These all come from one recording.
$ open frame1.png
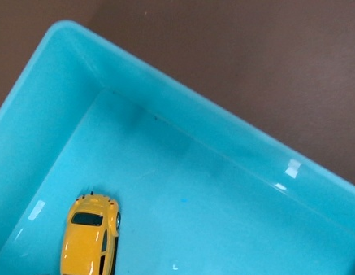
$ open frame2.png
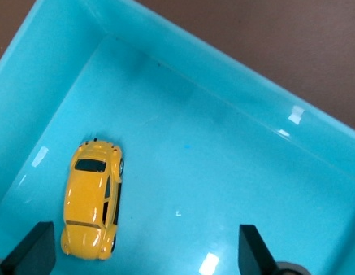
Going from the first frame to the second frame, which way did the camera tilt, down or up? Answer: down
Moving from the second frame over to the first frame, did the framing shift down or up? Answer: up
